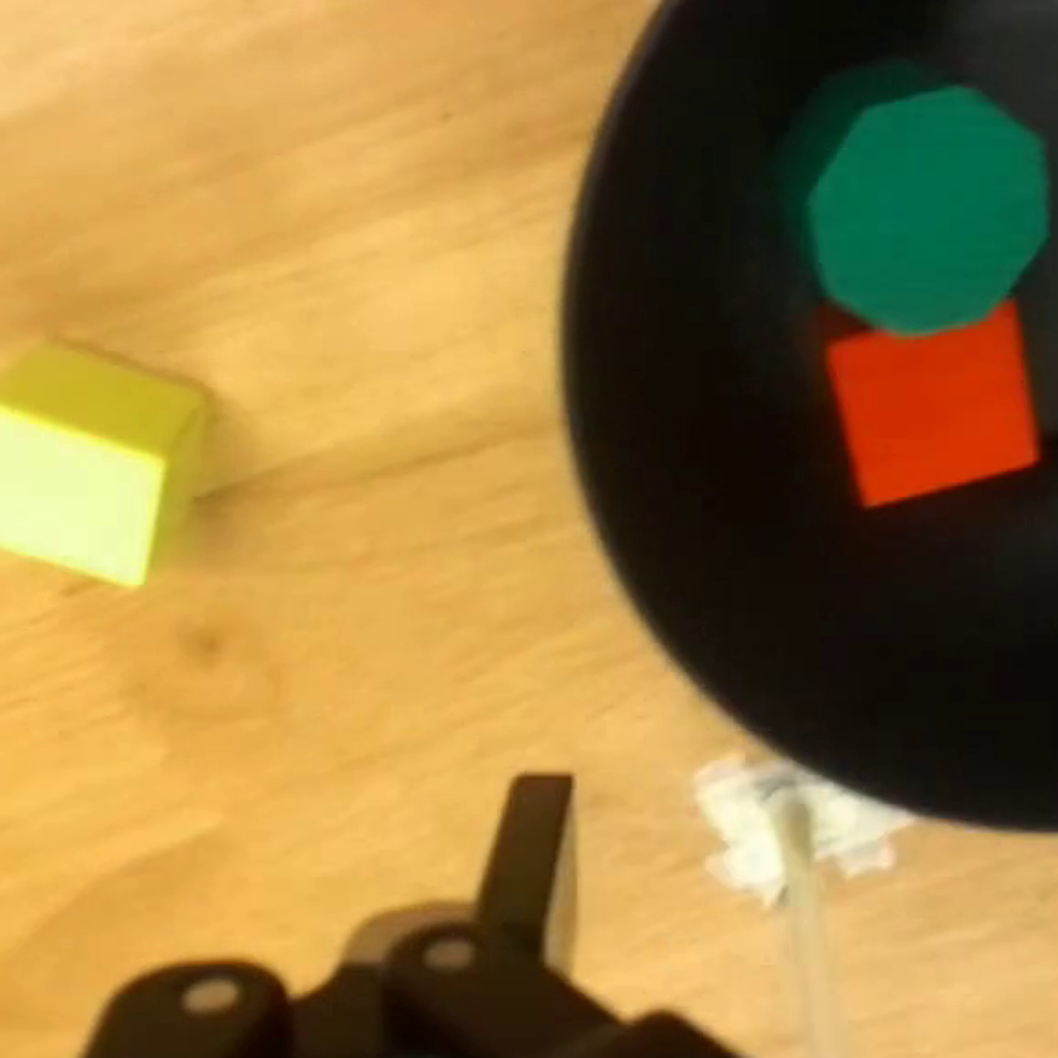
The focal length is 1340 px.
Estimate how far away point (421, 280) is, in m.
0.26
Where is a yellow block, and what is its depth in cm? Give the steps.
Position in the image: (83, 426)
Endpoints: (47, 560), (109, 359)
Apparent size = sqrt((109 - 47)**2 + (560 - 359)**2) = 210 px
Physical size ~ 4.1 cm
Depth = focal length * physical size / apparent size = 1340 * 4.1 / 210 = 26.2 cm
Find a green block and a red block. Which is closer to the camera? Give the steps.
Green block: at (912, 167), depth ~ 20.7 cm
Red block: at (929, 390), depth ~ 23.7 cm
Comparison: 20.7 < 23.7
Closer to the camera: green block
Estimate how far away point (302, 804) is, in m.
0.32
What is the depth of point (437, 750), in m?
0.31
